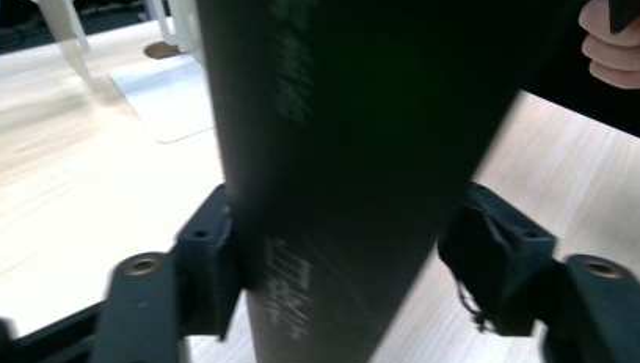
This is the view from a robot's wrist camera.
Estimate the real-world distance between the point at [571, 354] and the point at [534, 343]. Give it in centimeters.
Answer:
14.8 centimeters
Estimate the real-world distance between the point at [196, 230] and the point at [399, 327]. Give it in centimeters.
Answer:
14.5 centimeters
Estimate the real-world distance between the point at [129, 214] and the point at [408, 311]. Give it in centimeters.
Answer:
18.1 centimeters
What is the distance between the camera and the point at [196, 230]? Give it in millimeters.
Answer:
74 millimeters
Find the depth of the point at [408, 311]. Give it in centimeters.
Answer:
18.8 centimeters
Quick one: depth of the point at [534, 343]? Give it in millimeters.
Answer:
182 millimeters
